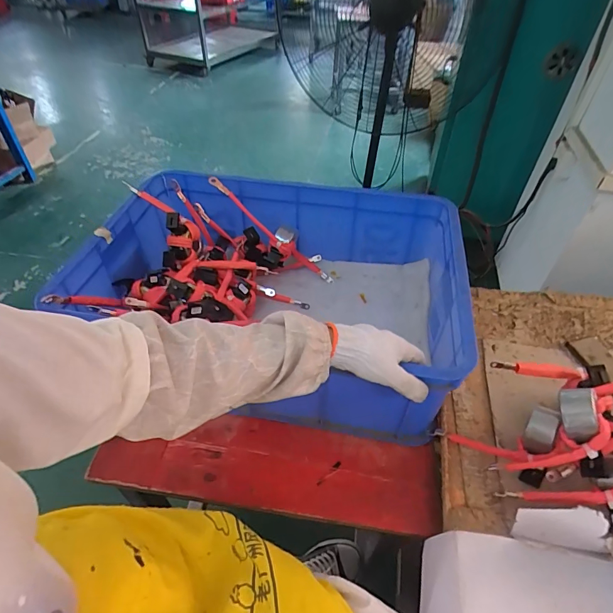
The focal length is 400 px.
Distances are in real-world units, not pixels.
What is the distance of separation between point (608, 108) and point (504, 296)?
0.821 metres

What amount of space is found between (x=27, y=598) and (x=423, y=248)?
2.539 feet

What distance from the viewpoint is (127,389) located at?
333 mm

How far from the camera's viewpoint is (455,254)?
0.660 metres

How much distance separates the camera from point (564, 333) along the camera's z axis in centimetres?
73.2

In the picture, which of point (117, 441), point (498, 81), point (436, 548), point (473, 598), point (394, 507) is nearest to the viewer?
point (473, 598)

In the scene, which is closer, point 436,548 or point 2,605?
point 2,605

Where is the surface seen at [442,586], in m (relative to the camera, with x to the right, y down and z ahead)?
(0.153, 0.316, 0.453)

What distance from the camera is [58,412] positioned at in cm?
26.9

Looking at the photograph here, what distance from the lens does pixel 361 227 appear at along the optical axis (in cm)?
83.3

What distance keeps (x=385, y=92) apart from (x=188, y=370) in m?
1.385

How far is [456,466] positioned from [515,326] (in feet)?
1.012

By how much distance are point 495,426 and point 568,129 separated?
1178 millimetres

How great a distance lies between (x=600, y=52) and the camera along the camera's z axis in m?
1.181

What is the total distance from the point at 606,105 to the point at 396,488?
1.260 meters

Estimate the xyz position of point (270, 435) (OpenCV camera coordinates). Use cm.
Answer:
(-5.8, 20.6, 64.1)

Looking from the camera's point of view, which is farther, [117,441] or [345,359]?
[117,441]

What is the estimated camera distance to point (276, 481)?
1.951ft

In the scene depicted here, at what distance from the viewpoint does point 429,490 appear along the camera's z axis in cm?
57.7

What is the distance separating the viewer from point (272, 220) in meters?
0.871

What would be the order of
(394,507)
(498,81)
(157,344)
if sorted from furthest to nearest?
(498,81) → (394,507) → (157,344)

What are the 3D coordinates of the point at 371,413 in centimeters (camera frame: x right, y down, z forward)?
(9.8, 16.2, 60.6)

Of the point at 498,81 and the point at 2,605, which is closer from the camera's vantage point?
the point at 2,605
